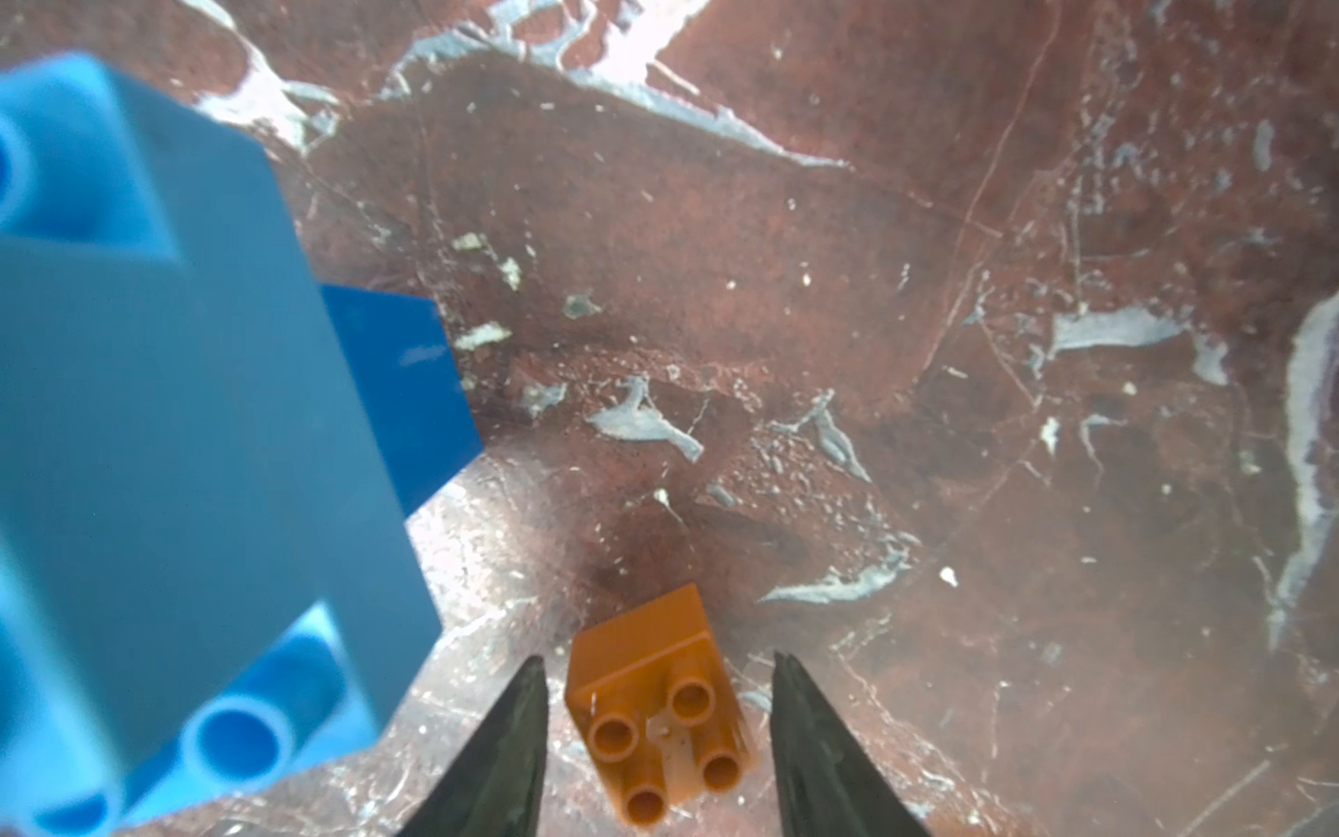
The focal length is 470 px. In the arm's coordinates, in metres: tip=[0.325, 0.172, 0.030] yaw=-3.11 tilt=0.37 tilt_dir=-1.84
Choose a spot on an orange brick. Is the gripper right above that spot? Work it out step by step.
Orange brick: at (653, 704)
Going straight down, the gripper lands at: (661, 679)
Gap right in the picture ≈ -0.002 m
Gap up in the picture ≈ -0.002 m
Picture right, in the arm's axes = (cos(yaw), sin(yaw)) = (cos(-3.11), sin(-3.11)) = (-1.000, -0.032)
Picture up, in the arm's axes = (-sin(yaw), cos(yaw)) = (0.032, -1.000)
Move = gap right × picture right + gap up × picture up = -0.002 × (-1.000, -0.032) + (-0.002) × (0.032, -1.000) = (0.002, 0.002) m
New position = tip + move = (0.325, 0.172) + (0.002, 0.002) = (0.327, 0.174) m
Length of the move = √(0.002² + 0.002²) = 0.003 m
Lined up (within 0.02 m)? 0.003 < 0.02, so yes
